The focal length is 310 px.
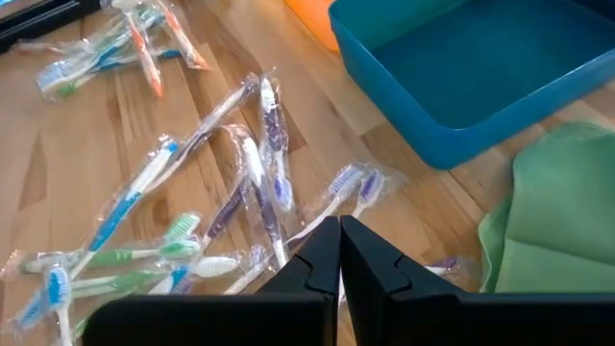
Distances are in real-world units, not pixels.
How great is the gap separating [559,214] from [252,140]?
10.09 inches

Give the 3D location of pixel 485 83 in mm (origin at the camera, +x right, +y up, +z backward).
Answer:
(160, 84, -290)

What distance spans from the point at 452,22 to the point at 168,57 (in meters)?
0.35

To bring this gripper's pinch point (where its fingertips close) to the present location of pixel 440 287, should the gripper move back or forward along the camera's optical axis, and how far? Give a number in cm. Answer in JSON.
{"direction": "back", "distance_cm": 5.0}

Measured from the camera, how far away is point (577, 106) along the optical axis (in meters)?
0.26

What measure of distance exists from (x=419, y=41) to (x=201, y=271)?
309mm

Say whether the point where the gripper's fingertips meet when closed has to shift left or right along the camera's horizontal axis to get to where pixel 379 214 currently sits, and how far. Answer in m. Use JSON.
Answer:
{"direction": "right", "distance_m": 0.041}

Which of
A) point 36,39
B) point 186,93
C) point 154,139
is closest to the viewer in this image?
point 154,139

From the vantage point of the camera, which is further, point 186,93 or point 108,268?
point 186,93

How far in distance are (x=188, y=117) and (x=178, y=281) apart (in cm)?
18.7

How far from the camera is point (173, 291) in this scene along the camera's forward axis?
8.93 inches

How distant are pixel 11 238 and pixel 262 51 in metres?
0.33

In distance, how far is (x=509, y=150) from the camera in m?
0.25

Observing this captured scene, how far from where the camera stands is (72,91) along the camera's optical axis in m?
0.41

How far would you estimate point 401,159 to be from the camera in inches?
10.58

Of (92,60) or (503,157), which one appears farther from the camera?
(92,60)

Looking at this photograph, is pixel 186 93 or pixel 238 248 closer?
pixel 238 248

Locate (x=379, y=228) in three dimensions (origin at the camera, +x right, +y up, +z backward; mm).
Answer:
(50, -43, -242)

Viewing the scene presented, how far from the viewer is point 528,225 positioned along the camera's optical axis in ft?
0.70

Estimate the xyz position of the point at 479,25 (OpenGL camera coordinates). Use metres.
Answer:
(0.176, 0.157, -0.329)

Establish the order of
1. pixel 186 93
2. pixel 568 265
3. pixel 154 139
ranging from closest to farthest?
pixel 568 265 → pixel 154 139 → pixel 186 93

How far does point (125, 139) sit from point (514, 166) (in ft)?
1.25

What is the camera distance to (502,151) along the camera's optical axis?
0.26 m

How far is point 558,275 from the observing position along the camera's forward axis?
0.20 m

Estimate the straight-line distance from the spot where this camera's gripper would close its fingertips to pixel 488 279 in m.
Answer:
0.15

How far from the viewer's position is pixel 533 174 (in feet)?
0.76

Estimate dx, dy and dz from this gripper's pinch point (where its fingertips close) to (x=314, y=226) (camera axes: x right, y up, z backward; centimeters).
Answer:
(-1.0, -2.4, -14.0)
